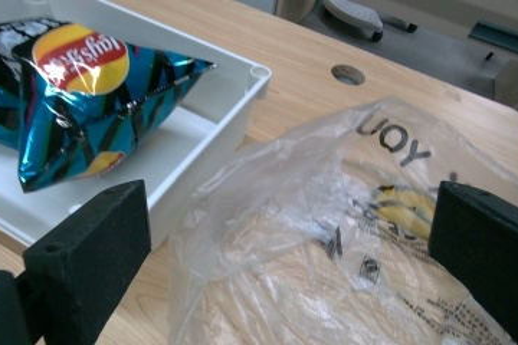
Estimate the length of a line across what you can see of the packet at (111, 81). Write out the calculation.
Real size ≈ 13.5 cm
Edges: (16, 106), (200, 59)
Size in the image = √((200 - 16)² + (106 - 59)²) = 190 px
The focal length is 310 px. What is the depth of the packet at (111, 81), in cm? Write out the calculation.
Depth = focal length · real size / size in the image = 310 · 13.5 / 190 = 22.0 cm
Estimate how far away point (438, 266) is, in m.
0.262
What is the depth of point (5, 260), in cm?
22.0
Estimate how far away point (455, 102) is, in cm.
43.7
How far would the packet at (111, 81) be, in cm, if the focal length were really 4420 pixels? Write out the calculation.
Depth = focal length · real size / size in the image = 4420 · 13.5 / 190 = 314.1 cm
